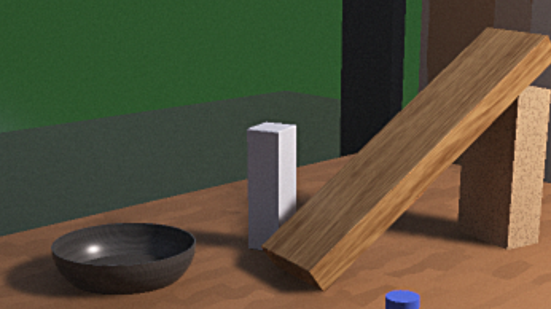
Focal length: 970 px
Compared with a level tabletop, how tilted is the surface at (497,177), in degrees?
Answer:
90
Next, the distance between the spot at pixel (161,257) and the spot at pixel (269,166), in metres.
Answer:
0.103
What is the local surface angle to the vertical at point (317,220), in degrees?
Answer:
55
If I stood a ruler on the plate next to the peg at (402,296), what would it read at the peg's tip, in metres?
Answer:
0.022
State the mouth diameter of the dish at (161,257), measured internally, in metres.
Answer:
0.094
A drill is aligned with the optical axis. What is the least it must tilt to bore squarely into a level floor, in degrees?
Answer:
77
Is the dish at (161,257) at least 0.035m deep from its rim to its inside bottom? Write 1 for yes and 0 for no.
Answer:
0
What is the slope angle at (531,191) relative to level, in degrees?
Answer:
90
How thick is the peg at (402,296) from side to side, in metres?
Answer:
0.020
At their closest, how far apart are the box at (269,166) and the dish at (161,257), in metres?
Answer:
0.053
